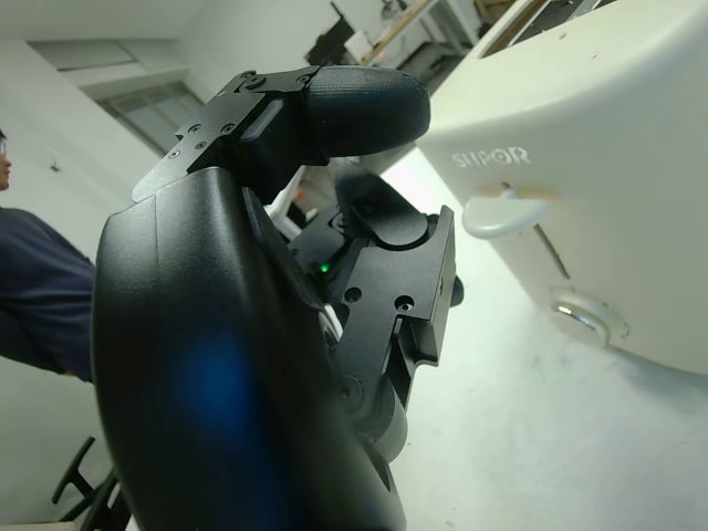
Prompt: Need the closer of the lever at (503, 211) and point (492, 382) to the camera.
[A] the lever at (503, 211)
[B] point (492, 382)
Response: A

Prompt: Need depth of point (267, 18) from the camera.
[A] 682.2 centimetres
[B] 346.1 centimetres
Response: B

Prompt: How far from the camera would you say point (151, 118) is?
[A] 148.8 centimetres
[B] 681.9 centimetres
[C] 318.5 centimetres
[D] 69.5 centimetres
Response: C

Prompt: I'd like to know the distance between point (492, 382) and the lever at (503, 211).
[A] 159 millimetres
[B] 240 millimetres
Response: A

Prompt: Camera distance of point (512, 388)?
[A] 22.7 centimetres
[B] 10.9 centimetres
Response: A

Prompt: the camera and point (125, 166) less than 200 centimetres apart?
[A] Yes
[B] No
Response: B

